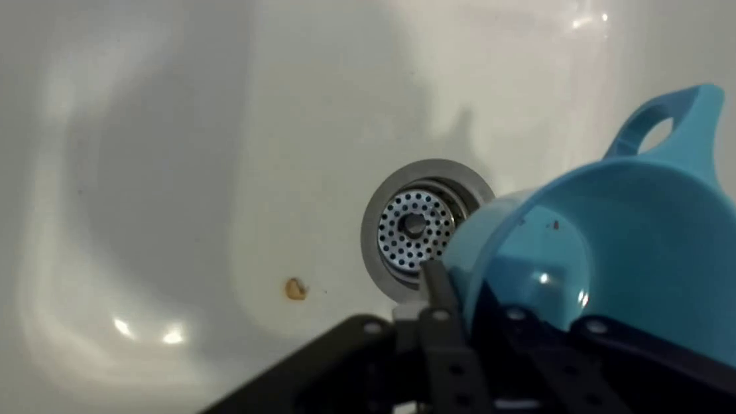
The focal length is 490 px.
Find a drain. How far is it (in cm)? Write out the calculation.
Position in the image: (430, 194)
Edge pixels: (369, 272), (459, 164)
Span in pixels = sqrt((459 - 369)^2 + (272 - 164)^2) = 141 px
Real span: about 10.3 cm
Distance from the camera = focal length * real span / span in pixels = 490 * 10.3 / 141 = 35.8 cm
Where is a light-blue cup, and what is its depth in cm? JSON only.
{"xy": [621, 244], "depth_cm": 18.2}
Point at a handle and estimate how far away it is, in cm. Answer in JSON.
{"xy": [695, 138], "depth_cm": 14.4}
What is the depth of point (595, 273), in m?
0.196
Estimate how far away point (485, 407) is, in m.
0.086
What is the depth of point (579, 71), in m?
0.369
